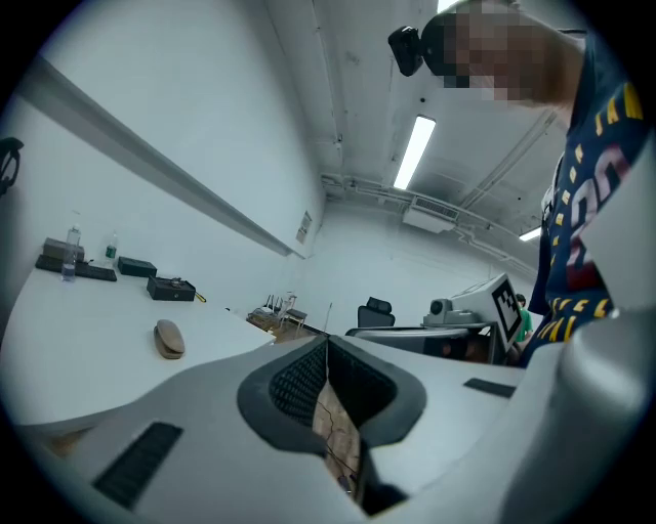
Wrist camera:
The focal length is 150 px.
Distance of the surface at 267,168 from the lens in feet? ~4.6 feet
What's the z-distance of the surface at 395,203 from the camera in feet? ~10.4 feet
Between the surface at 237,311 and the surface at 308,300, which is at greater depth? the surface at 308,300
